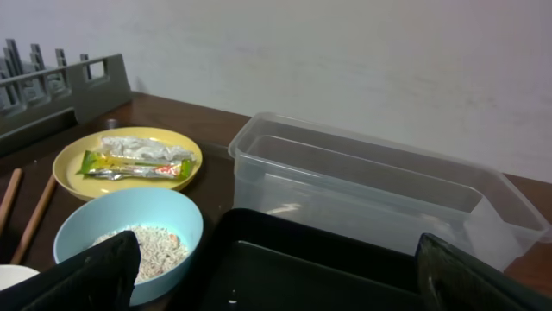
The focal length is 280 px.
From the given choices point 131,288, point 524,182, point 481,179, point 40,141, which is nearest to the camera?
point 131,288

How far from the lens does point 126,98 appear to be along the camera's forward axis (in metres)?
0.600

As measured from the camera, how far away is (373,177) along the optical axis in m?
0.395

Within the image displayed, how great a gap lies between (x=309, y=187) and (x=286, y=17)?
15.03 inches

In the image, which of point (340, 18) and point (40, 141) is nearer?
point (40, 141)

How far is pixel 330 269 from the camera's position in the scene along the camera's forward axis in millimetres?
300

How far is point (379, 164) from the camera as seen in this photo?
0.385 m

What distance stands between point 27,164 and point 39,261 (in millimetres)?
179

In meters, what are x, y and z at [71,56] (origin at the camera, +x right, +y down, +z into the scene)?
(-0.471, -0.227, 0.644)

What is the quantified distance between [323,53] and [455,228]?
39.4 cm

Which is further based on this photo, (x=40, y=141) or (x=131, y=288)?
(x=40, y=141)

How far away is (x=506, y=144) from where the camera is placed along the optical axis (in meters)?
0.556

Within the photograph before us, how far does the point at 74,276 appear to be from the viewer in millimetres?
65

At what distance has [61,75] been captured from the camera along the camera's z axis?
17.28 inches

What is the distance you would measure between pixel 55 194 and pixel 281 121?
0.960 ft

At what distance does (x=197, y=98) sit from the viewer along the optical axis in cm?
63.5

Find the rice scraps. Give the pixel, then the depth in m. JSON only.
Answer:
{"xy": [147, 246], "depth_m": 0.278}

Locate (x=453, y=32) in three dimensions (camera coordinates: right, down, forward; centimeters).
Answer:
(31.6, -21.4, 48.8)
